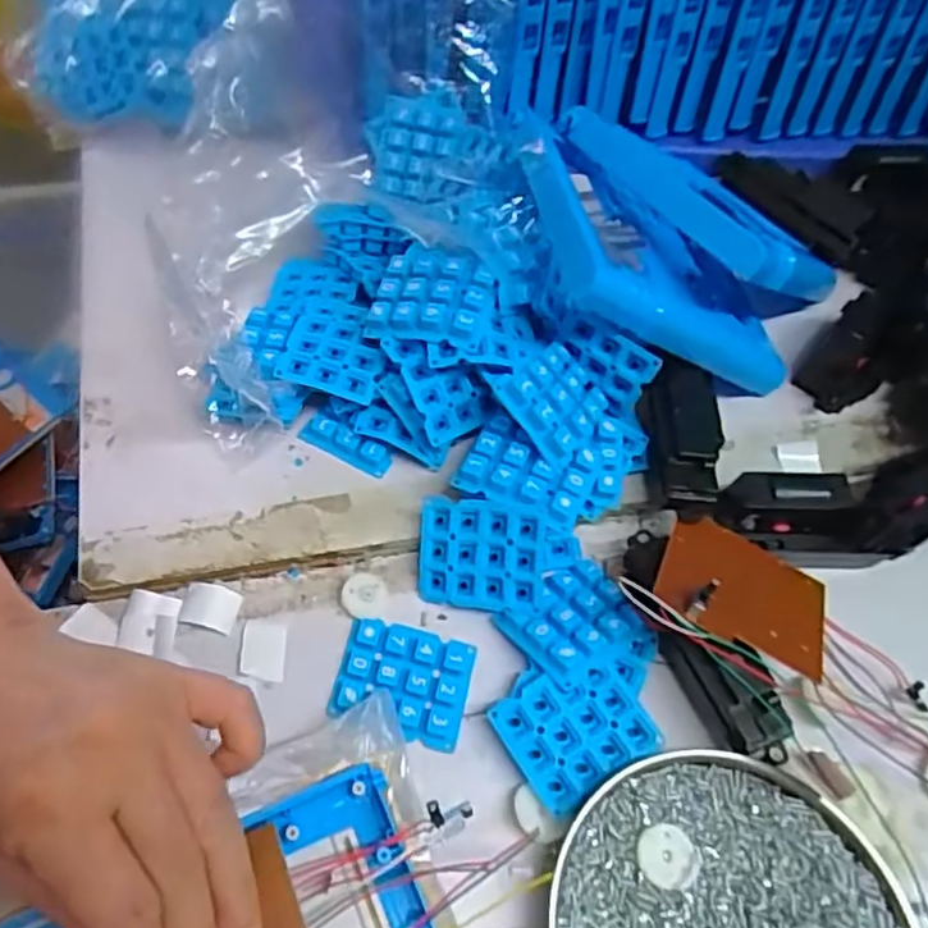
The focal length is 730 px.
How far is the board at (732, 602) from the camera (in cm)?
31.9
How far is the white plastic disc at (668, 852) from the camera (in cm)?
29.0
